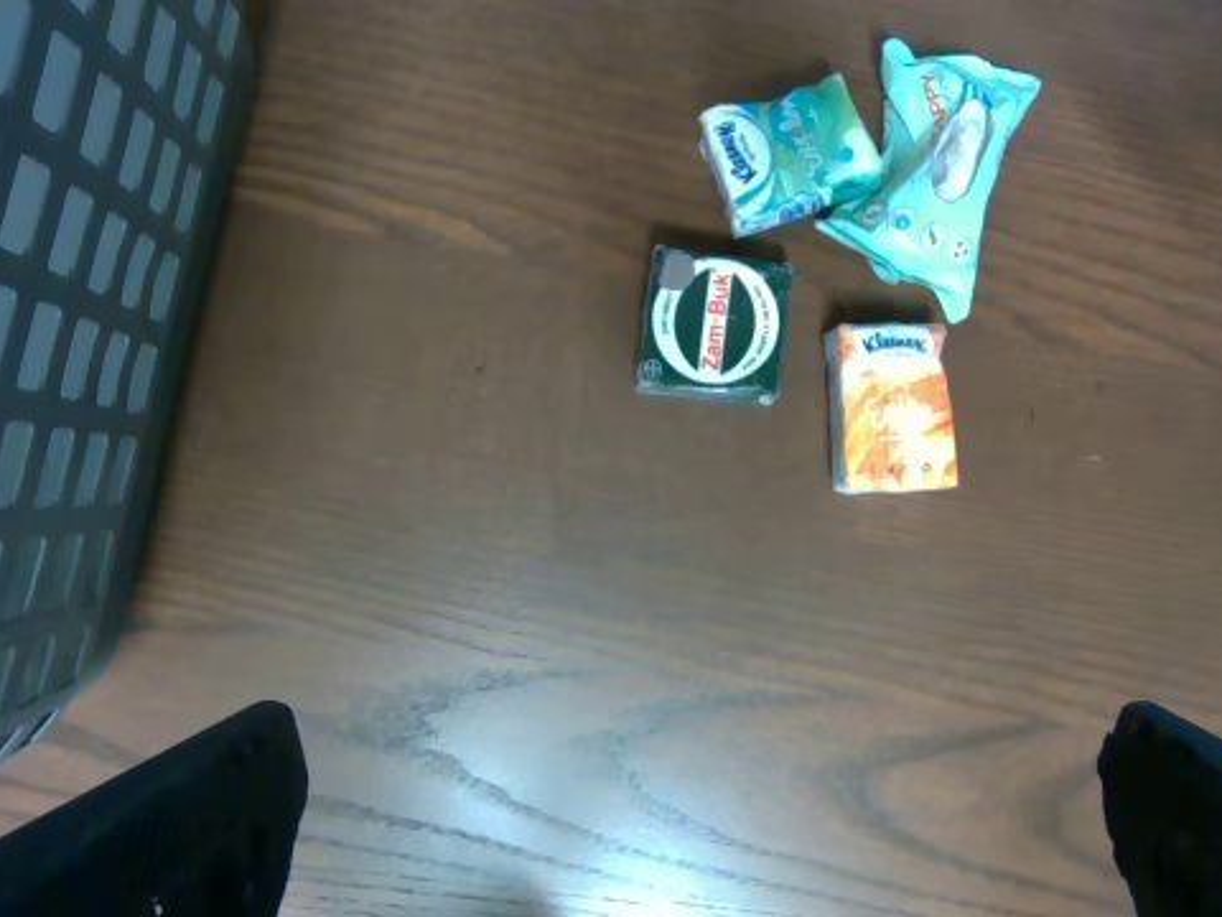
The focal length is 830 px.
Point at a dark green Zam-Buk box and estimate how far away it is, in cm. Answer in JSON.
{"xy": [721, 294], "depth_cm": 36.1}
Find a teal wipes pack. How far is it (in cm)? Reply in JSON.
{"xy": [958, 100], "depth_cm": 36.3}
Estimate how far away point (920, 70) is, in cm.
36.8
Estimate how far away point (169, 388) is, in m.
0.341
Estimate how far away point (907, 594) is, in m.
0.385
